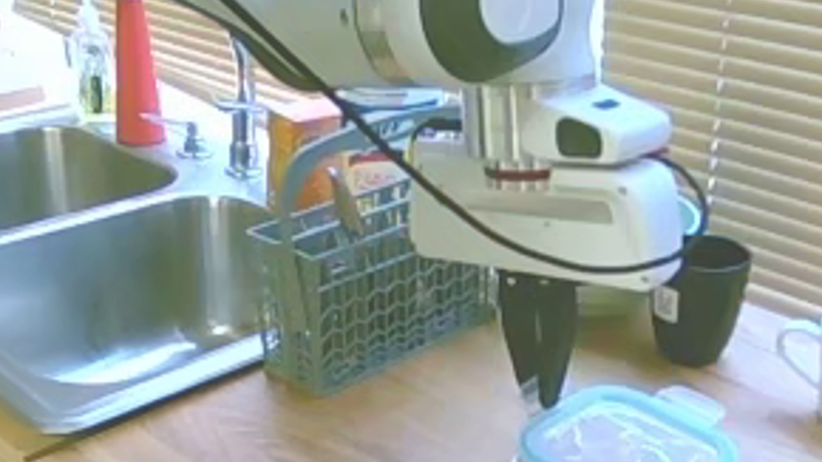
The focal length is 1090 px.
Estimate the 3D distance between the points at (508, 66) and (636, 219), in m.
0.118
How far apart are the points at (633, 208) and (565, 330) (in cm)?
12.3
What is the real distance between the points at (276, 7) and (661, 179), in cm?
24.4
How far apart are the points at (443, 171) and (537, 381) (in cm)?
15.7
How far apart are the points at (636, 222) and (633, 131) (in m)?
0.052
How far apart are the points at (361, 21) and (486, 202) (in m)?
0.176
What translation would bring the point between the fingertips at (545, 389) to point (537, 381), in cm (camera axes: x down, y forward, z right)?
-0.6, -0.5, -0.6
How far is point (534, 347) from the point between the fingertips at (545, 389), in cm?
3.4
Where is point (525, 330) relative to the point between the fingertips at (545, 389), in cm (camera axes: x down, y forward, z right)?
-4.0, -2.2, -1.6
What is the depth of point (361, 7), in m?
0.577
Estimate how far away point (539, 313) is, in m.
0.732
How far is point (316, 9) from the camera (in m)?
0.598
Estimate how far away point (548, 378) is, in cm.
74.7
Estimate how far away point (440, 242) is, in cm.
76.1
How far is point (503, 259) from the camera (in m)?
0.729
